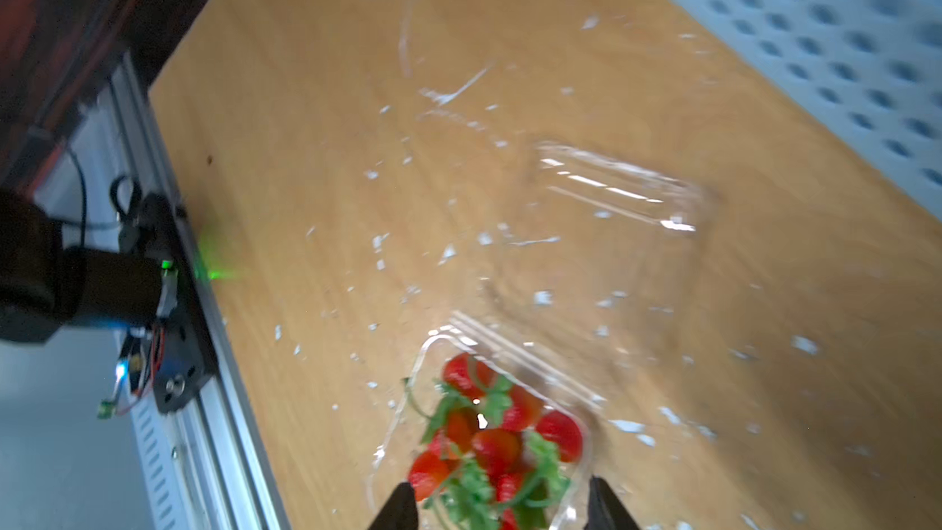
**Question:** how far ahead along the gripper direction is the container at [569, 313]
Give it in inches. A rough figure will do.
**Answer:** Moving straight along its axis, the tool tip reaches the level of the container at [569, 313] after 4 in.

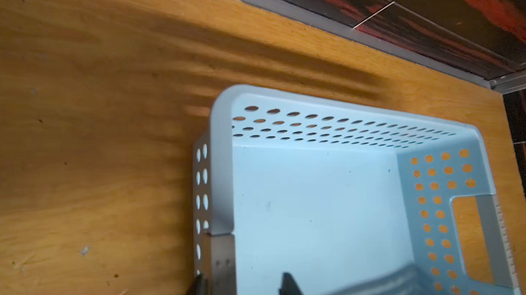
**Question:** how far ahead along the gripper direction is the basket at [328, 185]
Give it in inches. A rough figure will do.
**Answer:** Moving straight along its axis, the tool tip reaches the level of the basket at [328, 185] after 6 in.

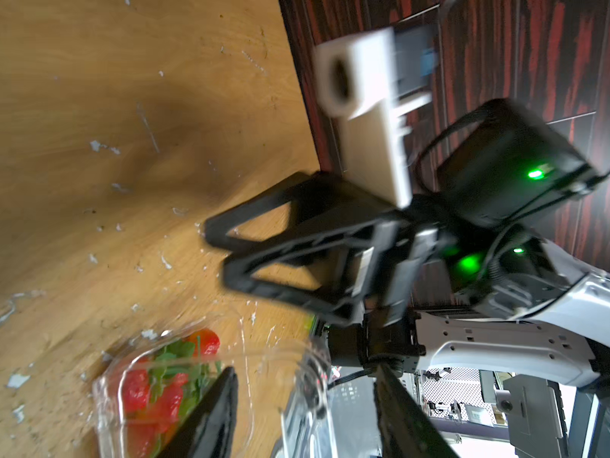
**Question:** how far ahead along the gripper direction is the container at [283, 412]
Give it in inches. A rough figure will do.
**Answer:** Moving straight along its axis, the tool tip reaches the level of the container at [283, 412] after 5 in.

